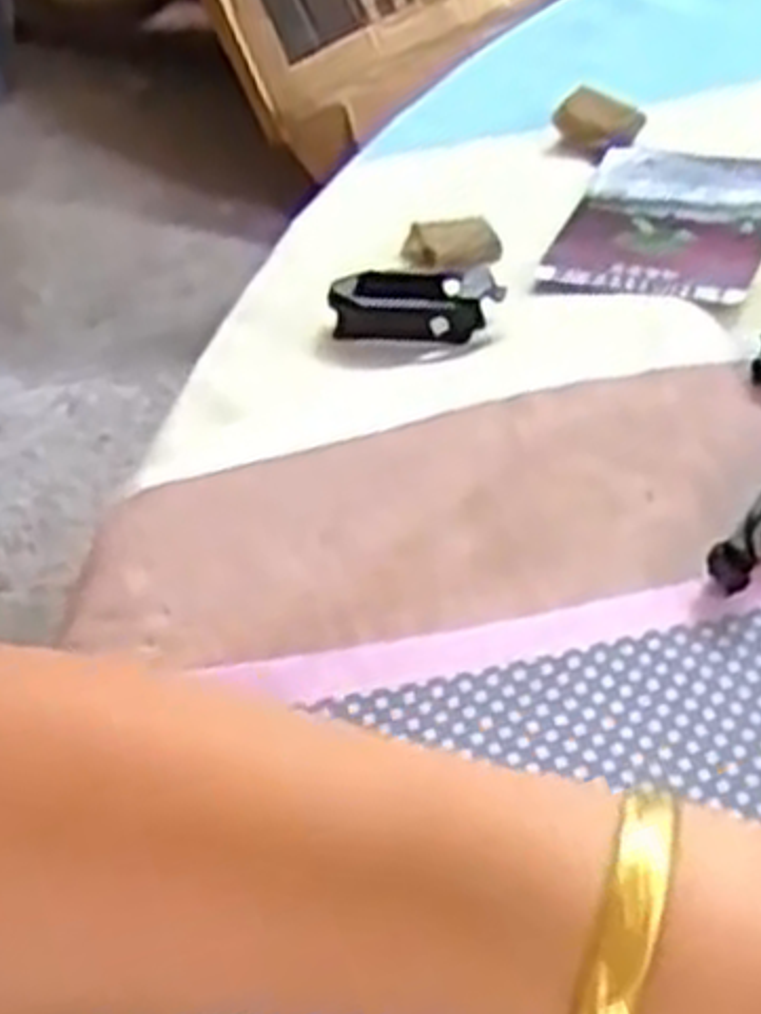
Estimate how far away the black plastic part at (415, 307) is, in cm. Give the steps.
Endpoints: (327, 302), (501, 298)
Real size ≈ 5.0 cm
Apparent size = √((501 - 327)² + (302 - 298)²) = 174 px
Focal length ≈ 1550 px
Distance = focal length × real size / apparent size = 1550 × 5.0 / 174 = 44.5 cm
